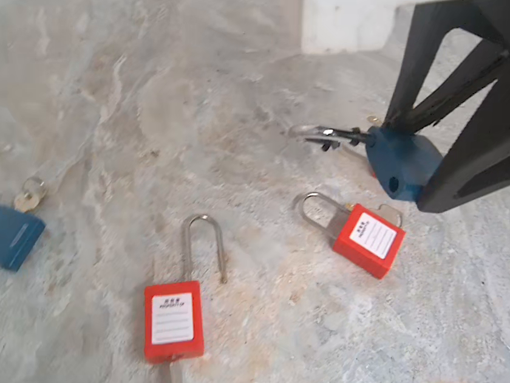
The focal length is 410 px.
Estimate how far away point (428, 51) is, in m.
0.169
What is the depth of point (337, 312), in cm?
31.1
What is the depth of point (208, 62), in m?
0.447
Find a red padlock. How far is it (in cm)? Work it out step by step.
Pixel: (370, 238)
Opposite edges: (334, 249), (362, 206)
Size in the image = sqrt((362 - 334)^2 + (249 - 206)^2) = 51 px
True size: about 4.1 cm
Distance from the camera = focal length * true size / size in the image = 410 * 4.1 / 51 = 33.0 cm
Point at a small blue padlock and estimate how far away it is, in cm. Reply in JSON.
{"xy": [6, 233], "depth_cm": 30.6}
